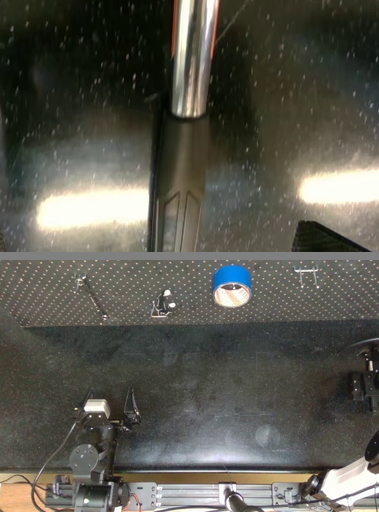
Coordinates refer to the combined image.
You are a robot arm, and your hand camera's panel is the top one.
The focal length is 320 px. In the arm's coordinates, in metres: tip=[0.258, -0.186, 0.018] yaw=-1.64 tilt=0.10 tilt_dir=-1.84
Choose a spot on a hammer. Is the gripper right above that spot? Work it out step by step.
Hammer: at (178, 194)
Spot straight below the gripper: (145, 182)
Gap right in the picture ≈ 0.011 m
Gap up in the picture ≈ 0.000 m
Picture right, in the arm's axes = (cos(yaw), sin(yaw)) = (cos(-1.64), sin(-1.64)) = (-0.069, -0.998)
Picture up, in the arm's axes = (-sin(yaw), cos(yaw)) = (0.998, -0.069)
Move = gap right × picture right + gap up × picture up = 0.011 × (-0.069, -0.998) + 0.000 × (0.998, -0.069) = (-0.001, -0.011) m
Target = tip + move = (0.258, -0.186) + (-0.001, -0.011) = (0.257, -0.197) m
Distance to move = √((-0.001)² + (-0.011)²) = 0.011 m
Lined up (within 0.02 m)? 0.011 < 0.02, so yes
